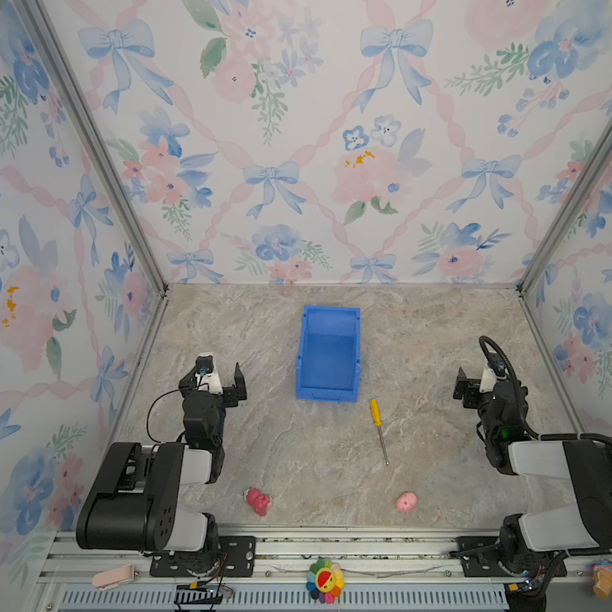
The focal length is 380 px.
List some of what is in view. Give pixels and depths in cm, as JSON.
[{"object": "blue plastic bin", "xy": [330, 353], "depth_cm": 107.2}, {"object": "colourful flower toy", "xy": [324, 570], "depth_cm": 73.0}, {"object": "dark pink toy", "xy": [261, 503], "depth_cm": 79.0}]
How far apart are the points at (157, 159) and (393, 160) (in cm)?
58.3
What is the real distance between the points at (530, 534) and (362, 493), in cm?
32.6
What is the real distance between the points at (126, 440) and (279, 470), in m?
0.38
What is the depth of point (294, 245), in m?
1.14
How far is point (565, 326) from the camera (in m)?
1.06
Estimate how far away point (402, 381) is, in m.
1.01
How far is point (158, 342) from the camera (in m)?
1.09
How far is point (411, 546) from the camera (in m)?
0.78
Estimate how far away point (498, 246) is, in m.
1.14
